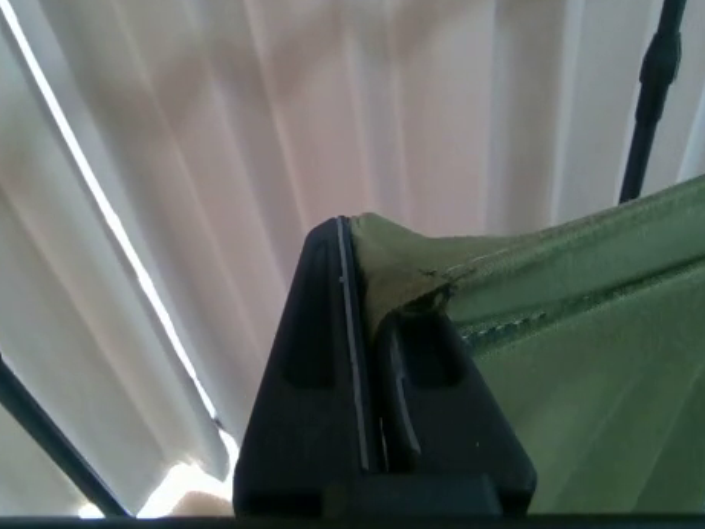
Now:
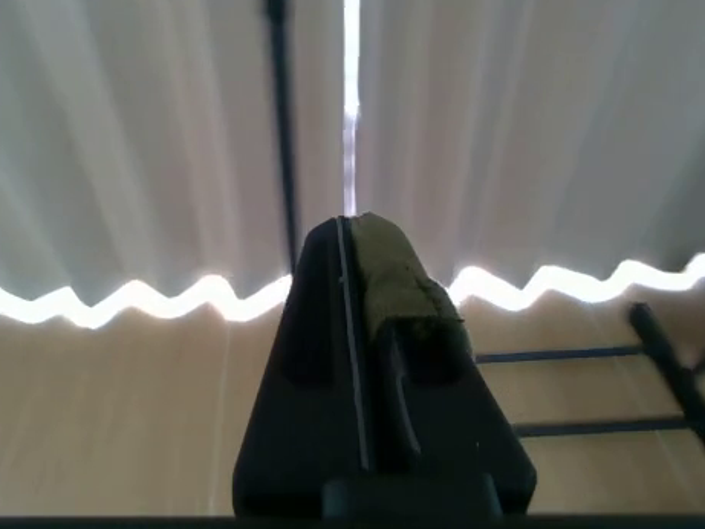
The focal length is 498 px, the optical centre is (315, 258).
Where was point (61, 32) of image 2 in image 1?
out of view
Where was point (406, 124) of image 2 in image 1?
[222, 315]
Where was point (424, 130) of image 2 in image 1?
[243, 313]
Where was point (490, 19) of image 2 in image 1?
[257, 213]
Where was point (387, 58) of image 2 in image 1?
[176, 272]
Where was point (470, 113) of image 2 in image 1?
[278, 288]
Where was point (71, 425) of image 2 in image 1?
out of view
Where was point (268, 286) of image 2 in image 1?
[150, 499]
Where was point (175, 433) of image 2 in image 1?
out of view
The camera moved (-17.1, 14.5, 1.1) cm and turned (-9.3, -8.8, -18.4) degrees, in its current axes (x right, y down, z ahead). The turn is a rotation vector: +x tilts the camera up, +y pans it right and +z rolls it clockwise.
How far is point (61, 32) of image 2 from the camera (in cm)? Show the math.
Match in image 1: out of view, so can't triangulate
Depth by eye ~ 66.8 cm
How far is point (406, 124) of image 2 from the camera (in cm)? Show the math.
Match in image 1: (222, 315)
Lens distortion: small
Without the rotation = (222, 315) rotated by (9.3, 8.8, 18.4) degrees = (298, 215)
Shift in x = 298 - 406 = -108 px
Pixels from centre = 298 - 315 = -17 px
Depth = (focal length * move right - pixels from centre * move ahead) / shift = (498 * (-17.1) - (-17) * 1.1) / (-108) = (-8515.8 - (-18.7)) / (-108) = -8497.1 / (-108) = 78.7 cm
